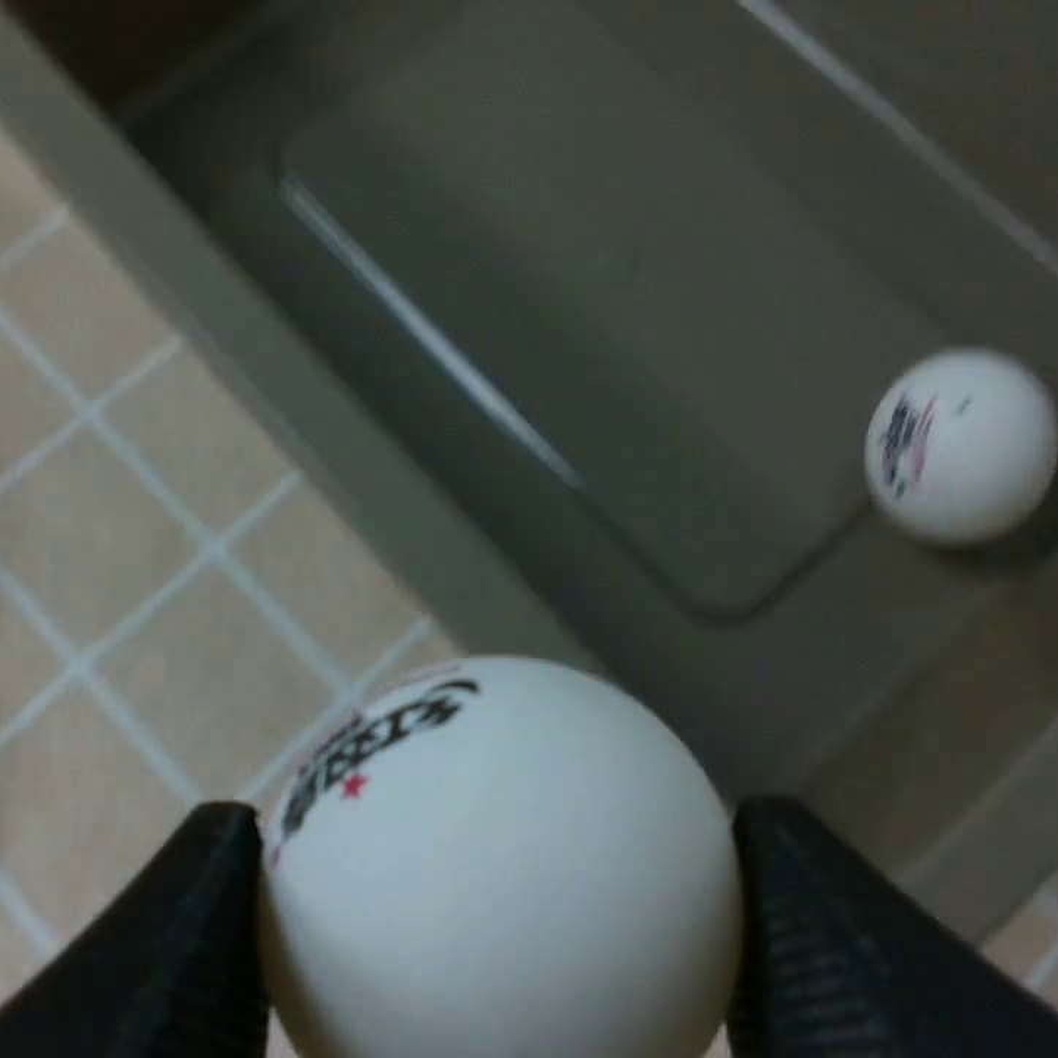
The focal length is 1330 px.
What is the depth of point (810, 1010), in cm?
9.5
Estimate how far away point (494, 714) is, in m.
0.103
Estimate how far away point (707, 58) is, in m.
0.363
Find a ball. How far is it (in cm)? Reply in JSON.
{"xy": [497, 901], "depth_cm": 9.3}
